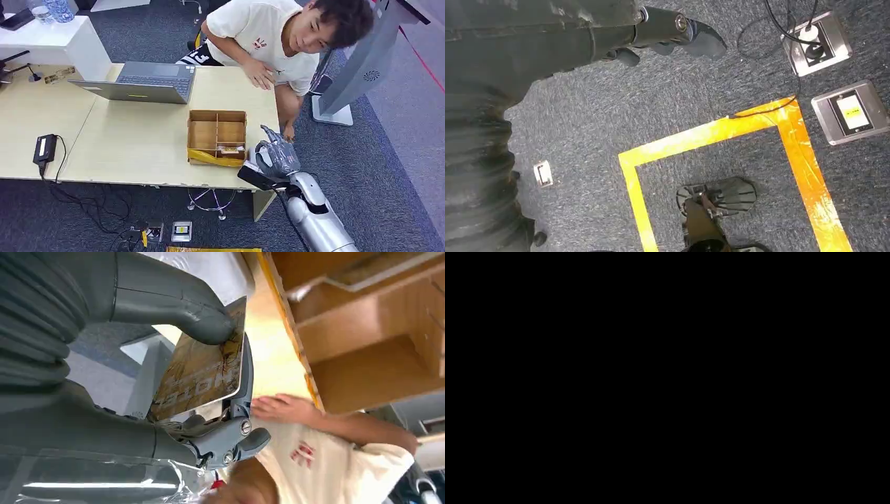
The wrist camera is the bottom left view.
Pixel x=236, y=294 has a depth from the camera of 21.1 cm.
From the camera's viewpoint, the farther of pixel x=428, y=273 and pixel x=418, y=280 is pixel x=418, y=280.
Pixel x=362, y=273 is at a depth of 12.6 cm.
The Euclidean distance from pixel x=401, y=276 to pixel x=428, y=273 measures 1.3 cm.
